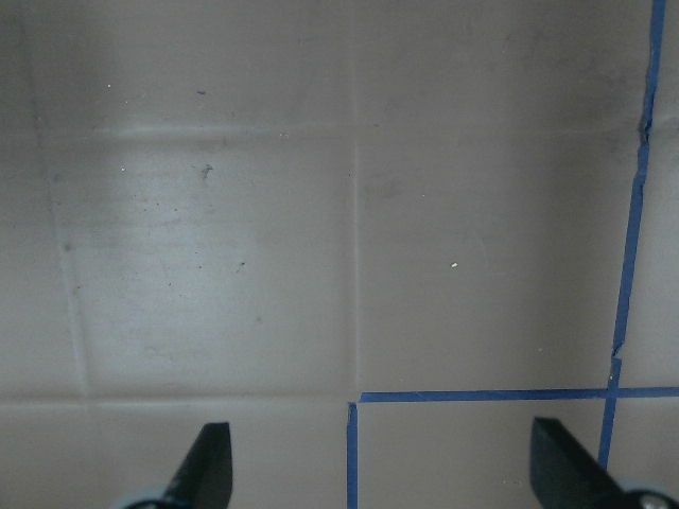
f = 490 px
### What's farther from the viewpoint: pixel (42, 40) or pixel (329, 435)?
pixel (329, 435)

### Please report the distance between the lens and pixel (24, 312).
44 centimeters

### Not the pixel distance, the real one: how far is pixel (24, 312) from pixel (528, 177)?
45 centimeters

### Find the distance between pixel (312, 208) and the camera.
41 centimeters

### What's the depth of pixel (528, 177) in this frame?
40 centimeters

